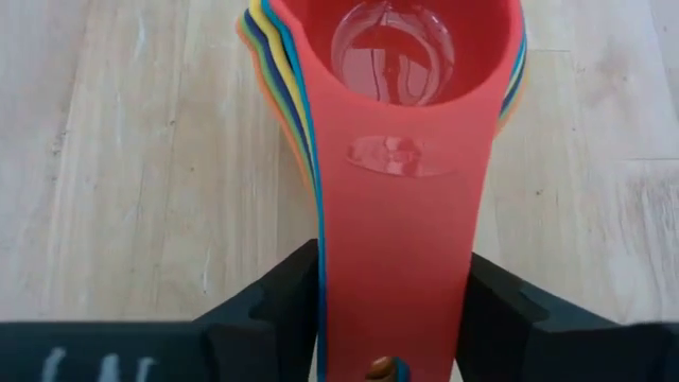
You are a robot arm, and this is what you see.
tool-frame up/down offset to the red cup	Up 2.9 centimeters
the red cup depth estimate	7.2 centimeters
